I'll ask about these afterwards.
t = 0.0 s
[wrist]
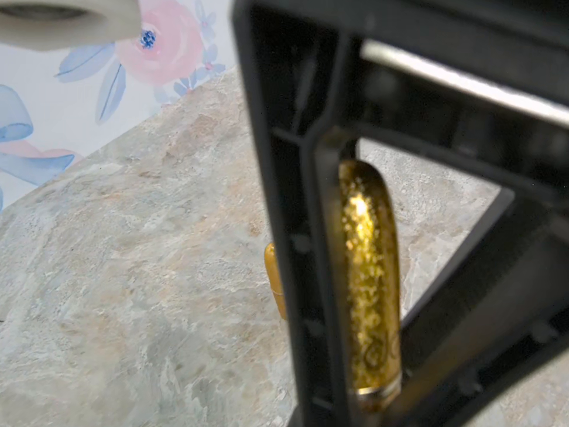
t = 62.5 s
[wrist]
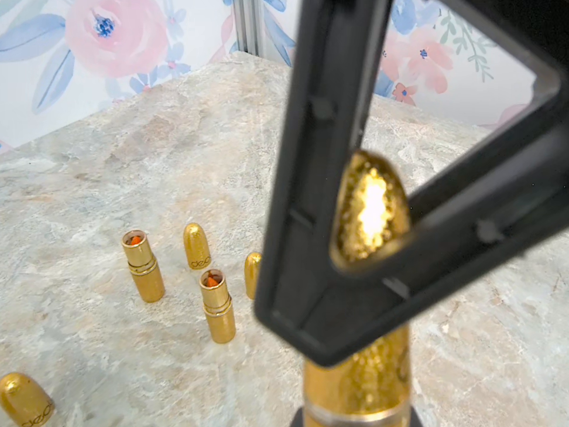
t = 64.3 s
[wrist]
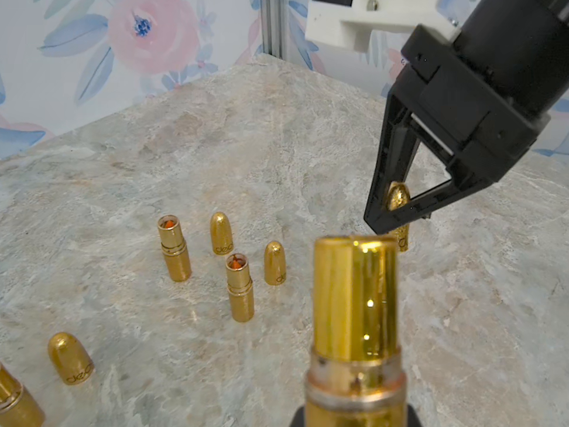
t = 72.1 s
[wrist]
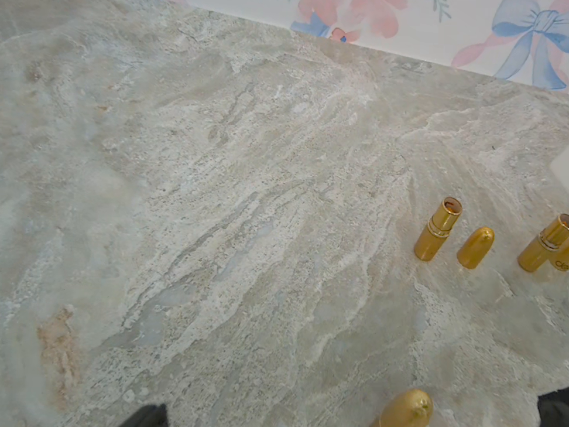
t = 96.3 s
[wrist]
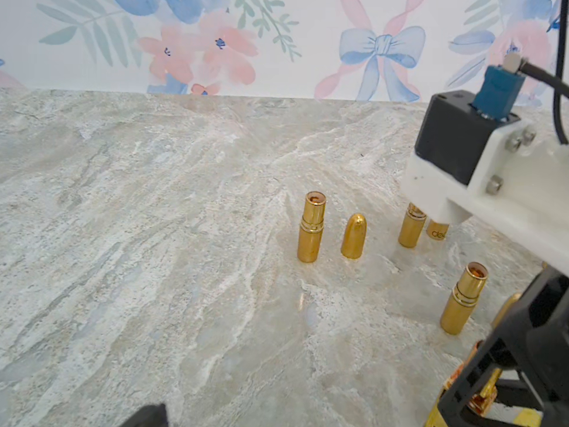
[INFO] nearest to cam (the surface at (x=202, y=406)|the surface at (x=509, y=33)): surface at (x=202, y=406)
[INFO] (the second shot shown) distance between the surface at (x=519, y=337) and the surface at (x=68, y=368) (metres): 0.33
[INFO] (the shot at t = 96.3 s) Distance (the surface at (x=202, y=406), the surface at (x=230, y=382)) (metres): 0.02
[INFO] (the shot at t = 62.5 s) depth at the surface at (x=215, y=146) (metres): 0.50
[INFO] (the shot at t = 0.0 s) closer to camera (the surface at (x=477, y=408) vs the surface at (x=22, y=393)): surface at (x=477, y=408)
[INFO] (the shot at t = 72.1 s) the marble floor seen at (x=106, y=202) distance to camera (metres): 0.32
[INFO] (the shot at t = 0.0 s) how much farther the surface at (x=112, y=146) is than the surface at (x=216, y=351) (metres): 0.25
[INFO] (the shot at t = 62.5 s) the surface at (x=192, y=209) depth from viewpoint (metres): 0.42
